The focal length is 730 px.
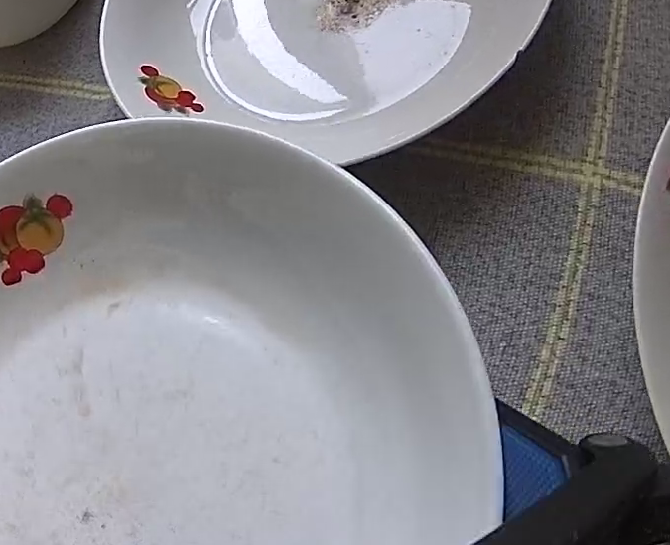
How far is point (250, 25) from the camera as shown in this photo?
282 millimetres

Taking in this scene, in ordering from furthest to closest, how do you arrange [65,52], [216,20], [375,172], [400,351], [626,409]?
[65,52]
[216,20]
[375,172]
[626,409]
[400,351]

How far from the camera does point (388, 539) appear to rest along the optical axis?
127mm

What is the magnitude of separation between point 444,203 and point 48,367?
132 millimetres

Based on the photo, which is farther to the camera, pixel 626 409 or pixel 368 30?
pixel 368 30

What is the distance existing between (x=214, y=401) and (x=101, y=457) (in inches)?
1.15

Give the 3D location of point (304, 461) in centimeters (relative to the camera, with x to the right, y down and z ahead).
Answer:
(-0.5, 3.8, 14.5)

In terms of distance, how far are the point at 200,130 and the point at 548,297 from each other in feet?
0.387

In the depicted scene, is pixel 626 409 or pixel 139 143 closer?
pixel 139 143

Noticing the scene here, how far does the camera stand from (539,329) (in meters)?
0.212

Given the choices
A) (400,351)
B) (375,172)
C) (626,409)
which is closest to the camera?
(400,351)

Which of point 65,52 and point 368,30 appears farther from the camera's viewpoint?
point 65,52

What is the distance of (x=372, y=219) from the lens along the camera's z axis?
0.134 m

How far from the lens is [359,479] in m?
0.138

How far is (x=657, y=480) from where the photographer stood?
90 mm

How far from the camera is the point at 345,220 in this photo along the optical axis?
0.139 m

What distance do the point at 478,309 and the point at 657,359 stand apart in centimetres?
6.3

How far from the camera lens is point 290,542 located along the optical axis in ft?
0.458

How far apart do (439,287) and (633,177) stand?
125 mm

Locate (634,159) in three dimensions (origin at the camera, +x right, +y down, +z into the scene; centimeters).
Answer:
(9.7, -3.4, 22.0)

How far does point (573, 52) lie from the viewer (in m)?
0.241

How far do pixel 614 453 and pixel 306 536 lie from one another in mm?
69

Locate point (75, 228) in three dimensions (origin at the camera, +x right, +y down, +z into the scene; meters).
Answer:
(-0.061, -0.010, 0.167)
